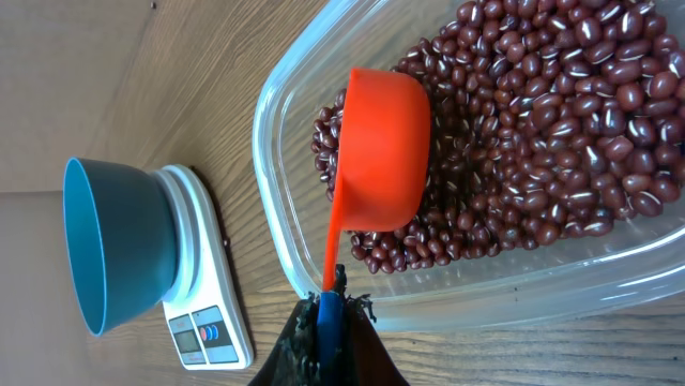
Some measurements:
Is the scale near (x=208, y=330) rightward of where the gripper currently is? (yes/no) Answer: No.
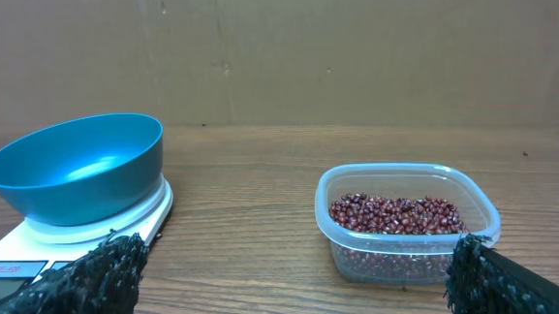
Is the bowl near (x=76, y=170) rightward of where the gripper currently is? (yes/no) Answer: No.
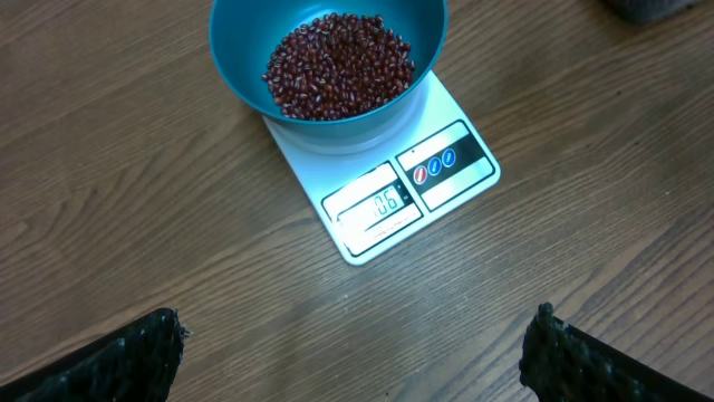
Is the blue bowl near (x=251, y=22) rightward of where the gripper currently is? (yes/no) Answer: No.
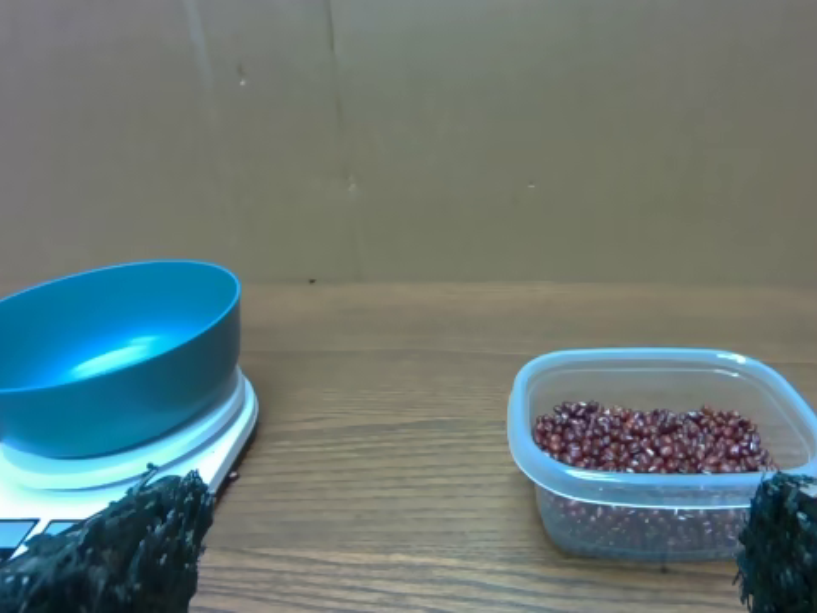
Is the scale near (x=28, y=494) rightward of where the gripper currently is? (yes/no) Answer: No.
